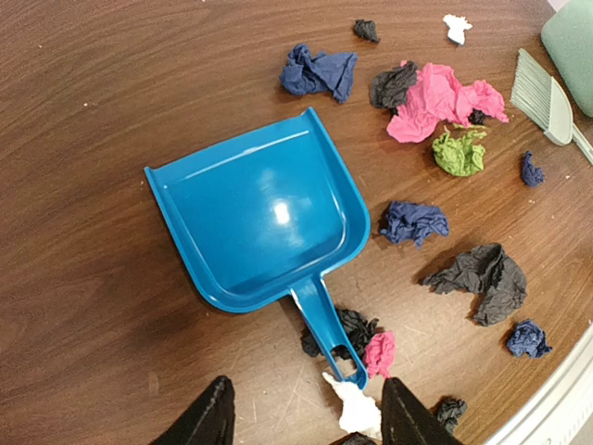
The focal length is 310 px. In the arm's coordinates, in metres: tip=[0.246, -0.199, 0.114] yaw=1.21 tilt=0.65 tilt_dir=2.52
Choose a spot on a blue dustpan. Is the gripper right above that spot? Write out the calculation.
Blue dustpan: pixel (264, 210)
Spot straight below the gripper: (276, 344)
Gap right in the image ≈ -0.010 m
Gap up in the image ≈ 0.087 m
Image right, in the arm's axes = (cos(yaw), sin(yaw)) = (cos(1.21), sin(1.21)) = (0.353, 0.936)
Image up, in the arm's axes = (-sin(yaw), cos(yaw)) = (-0.936, 0.353)
Move = gap right × image right + gap up × image up = -0.010 × (0.353, 0.936) + 0.087 × (-0.936, 0.353) = (-0.085, 0.021) m
Target = tip + move = (0.246, -0.199) + (-0.085, 0.021) = (0.161, -0.178) m
Distance to move = √((-0.085)² + 0.021²) = 0.088 m
Lined up (within 0.02 m)? 0.088 ≥ 0.02, so no
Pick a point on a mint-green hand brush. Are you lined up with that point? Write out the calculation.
Mint-green hand brush: pixel (538, 95)
Spot straight below the gripper: (276, 344)
Gap right in the image ≈ 0.325 m
Gap up in the image ≈ 0.271 m
Image right, in the arm's axes = (cos(yaw), sin(yaw)) = (cos(1.21), sin(1.21)) = (0.353, 0.936)
Image up, in the arm's axes = (-sin(yaw), cos(yaw)) = (-0.936, 0.353)
Move = gap right × image right + gap up × image up = 0.325 × (0.353, 0.936) + 0.271 × (-0.936, 0.353) = (-0.139, 0.400) m
Target = tip + move = (0.246, -0.199) + (-0.139, 0.400) = (0.107, 0.201) m
Distance to move = √((-0.139)² + 0.400²) = 0.423 m
Lined up (within 0.02 m)? 0.423 ≥ 0.02, so no
